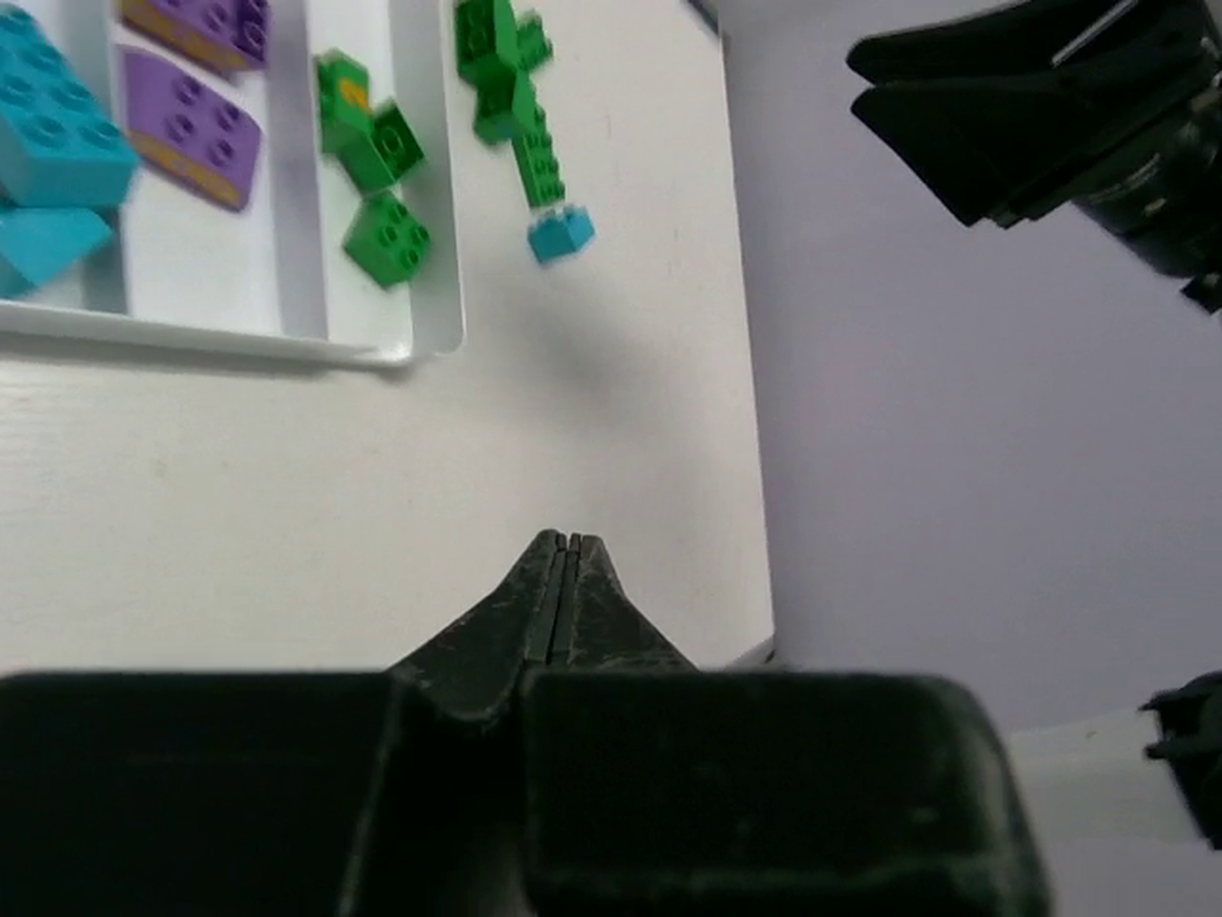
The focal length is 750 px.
What distance separates the small teal brick located at (562, 234) from the camera (cm)?
49.0 centimetres from the camera.
What distance separates the green lego located at (388, 239) from the camera (cm)?
36.6 centimetres from the camera.
What distance separates the purple brick located at (188, 132) from the camera (cm)?
27.9 centimetres from the camera.
What distance separates the tray from the camera (cm)?
32.3 centimetres from the camera.
